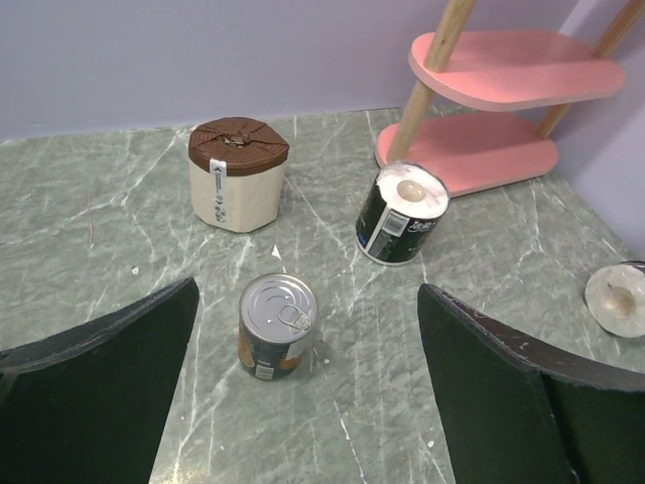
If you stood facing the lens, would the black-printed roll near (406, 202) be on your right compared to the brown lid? no
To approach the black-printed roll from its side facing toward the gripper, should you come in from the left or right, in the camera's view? left
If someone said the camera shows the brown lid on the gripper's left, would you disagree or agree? agree
